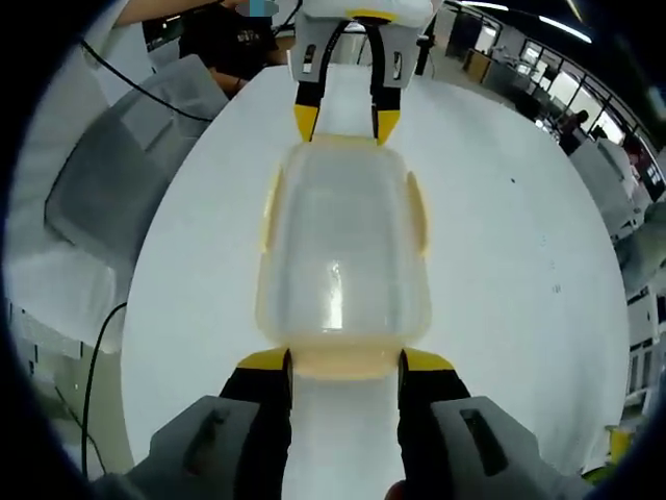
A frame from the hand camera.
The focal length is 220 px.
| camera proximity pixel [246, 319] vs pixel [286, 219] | Pixel [246, 319] |
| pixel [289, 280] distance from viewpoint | 7in |
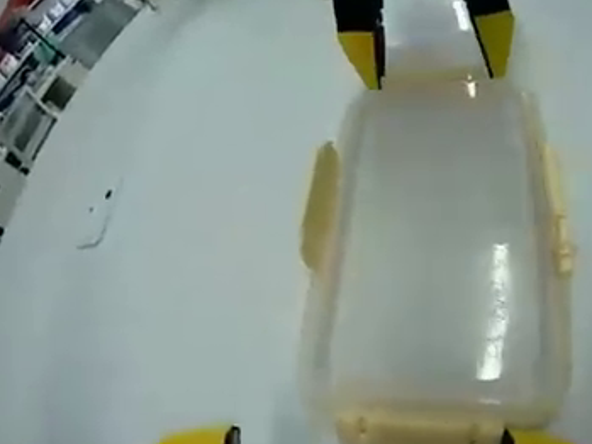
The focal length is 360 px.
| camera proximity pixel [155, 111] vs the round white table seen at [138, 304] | The round white table seen at [138, 304] |
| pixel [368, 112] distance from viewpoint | 8in |
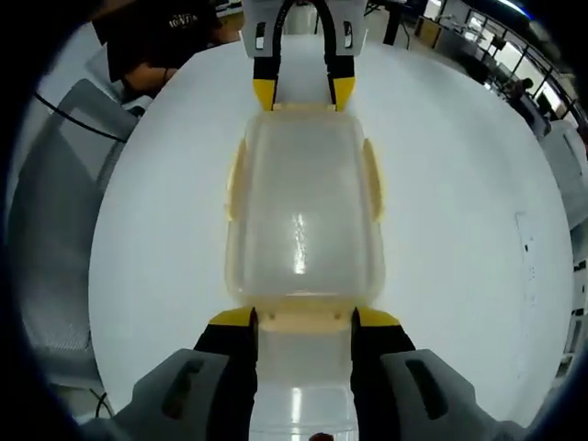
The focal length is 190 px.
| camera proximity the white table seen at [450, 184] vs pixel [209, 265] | Pixel [209, 265] |
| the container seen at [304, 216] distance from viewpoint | 5in |
